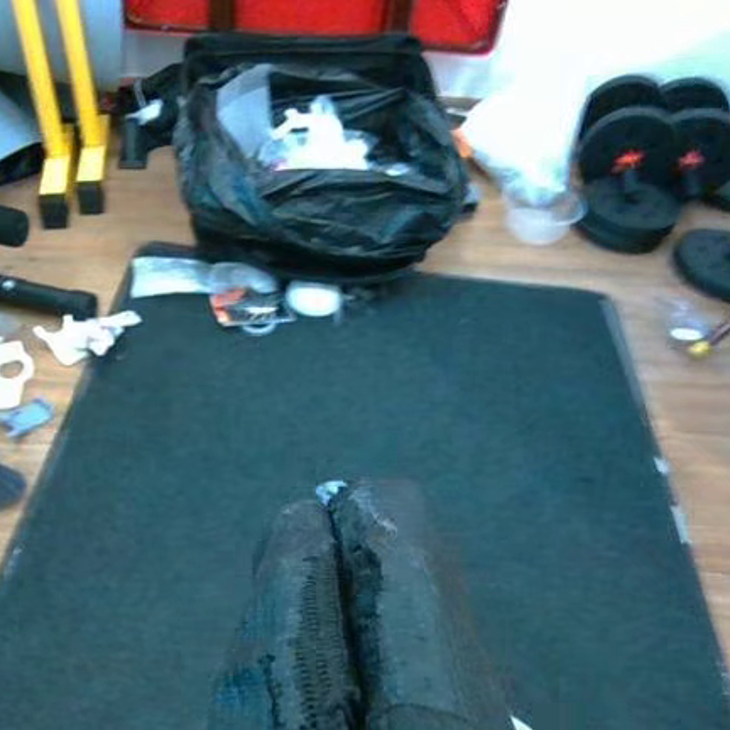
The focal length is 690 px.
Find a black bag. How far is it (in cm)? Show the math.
Pixel: (301, 223)
Opposite edges: (178, 156), (460, 159)
Apparent span = √((460 - 178)² + (159 - 156)²) = 282 px
Actual span ≈ 46.8 cm
Distance from the camera = focal length · actual span / apparent span = 690 · 46.8 / 282 = 114.5 cm
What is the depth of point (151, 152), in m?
1.533
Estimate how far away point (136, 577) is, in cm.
88.1
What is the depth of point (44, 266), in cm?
126.3
